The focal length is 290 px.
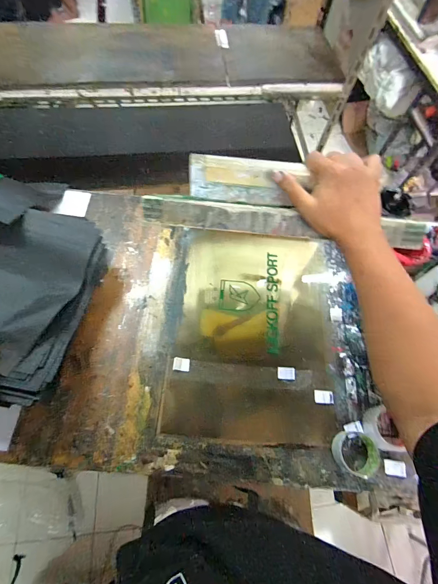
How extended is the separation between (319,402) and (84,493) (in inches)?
46.14

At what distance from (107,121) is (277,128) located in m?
1.181

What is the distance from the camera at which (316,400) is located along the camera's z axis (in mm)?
704

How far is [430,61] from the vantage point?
4.843 feet

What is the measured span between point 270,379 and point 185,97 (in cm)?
111.5

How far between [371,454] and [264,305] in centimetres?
41.1

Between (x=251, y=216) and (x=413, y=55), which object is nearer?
(x=251, y=216)

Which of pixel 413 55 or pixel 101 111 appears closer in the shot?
pixel 101 111

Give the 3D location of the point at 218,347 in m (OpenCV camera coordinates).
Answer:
(-0.001, 0.142, 0.754)

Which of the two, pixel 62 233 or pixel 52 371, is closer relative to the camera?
pixel 52 371

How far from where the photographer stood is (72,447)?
0.644 m

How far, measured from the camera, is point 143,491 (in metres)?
1.335

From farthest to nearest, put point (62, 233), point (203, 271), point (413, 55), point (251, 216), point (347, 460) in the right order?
point (413, 55) > point (203, 271) > point (62, 233) > point (347, 460) > point (251, 216)

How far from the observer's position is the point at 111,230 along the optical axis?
34.80 inches

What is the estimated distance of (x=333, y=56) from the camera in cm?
138.8

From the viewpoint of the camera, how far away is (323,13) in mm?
1342

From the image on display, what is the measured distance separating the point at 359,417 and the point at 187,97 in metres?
1.256

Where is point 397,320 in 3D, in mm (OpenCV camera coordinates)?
(210, 34, 346)

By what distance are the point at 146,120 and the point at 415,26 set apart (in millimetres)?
1579

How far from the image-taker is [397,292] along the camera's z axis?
0.347 metres

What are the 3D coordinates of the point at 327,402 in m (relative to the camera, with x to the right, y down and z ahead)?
(0.260, 0.262, 0.699)

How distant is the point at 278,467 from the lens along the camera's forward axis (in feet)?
2.084

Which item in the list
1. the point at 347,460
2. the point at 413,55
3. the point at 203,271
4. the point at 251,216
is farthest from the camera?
the point at 413,55
